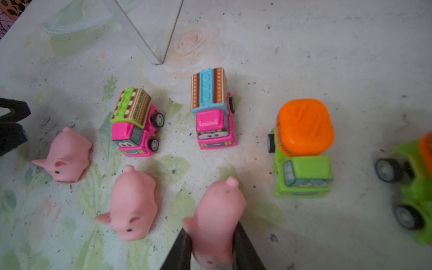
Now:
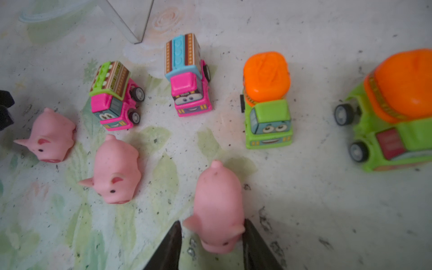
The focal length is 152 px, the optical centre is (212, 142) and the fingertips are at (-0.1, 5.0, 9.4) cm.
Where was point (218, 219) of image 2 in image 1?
out of view
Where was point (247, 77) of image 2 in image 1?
[284, 126]
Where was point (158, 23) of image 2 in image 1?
[180, 45]
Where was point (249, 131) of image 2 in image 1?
[281, 182]
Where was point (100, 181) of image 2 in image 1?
[117, 218]
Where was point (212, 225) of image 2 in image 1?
out of view
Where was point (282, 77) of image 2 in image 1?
[326, 131]
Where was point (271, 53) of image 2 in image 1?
[312, 102]
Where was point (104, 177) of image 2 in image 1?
[121, 215]
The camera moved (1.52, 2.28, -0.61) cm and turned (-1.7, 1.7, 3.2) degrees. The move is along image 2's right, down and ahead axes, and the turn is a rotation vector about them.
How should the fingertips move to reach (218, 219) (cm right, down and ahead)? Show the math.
Match in image 1: out of view, so can't triangulate
Depth by eye ≈ 8.2 cm
Right of the camera ≈ 0.4 cm
Down from the camera ≈ 3.9 cm
From the fingertips = (right, down, depth) − fingertips = (0.4, 3.9, 8.2) − (-0.1, 5.0, 9.4) = (0.5, -1.1, -1.2) cm
Would closing now pinch that exact spot? maybe
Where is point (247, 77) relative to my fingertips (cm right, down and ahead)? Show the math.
Match in image 1: (284, 126)
Lens distortion: small
Corrected for the turn = (284, 126) rotated by (1.7, -1.7, -3.2) degrees = (278, 118)
Shift in y = 118 − 77 = 41 px
Pixels from centre = 118 − 142 = -24 px
Depth = (focal length × move down − pixels from centre × move ahead) ÷ shift = (152 × 2.28 − (-24) × (-0.61)) ÷ 41 = (346.56 − 14.64) ÷ 41 = 331.92 ÷ 41 = 8.1 cm
Right of the camera ≈ 1.9 cm
Down from the camera ≈ -3.3 cm
From the fingertips = (right, down, depth) − fingertips = (1.9, -3.3, 8.1) − (-0.1, 5.0, 9.4) = (2.0, -8.3, -1.3) cm
Would closing now pinch that exact spot? no
